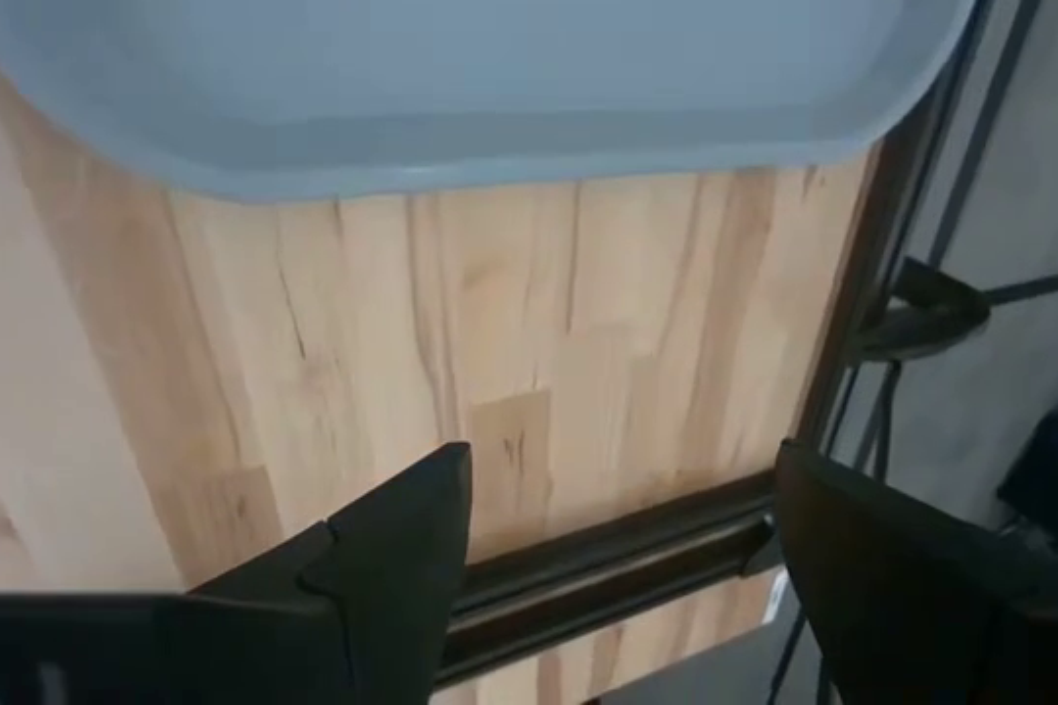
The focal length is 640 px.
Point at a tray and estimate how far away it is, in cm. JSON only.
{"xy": [255, 98], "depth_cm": 19.8}
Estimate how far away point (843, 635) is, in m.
0.083
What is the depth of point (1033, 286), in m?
2.070
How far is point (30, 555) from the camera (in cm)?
24.3
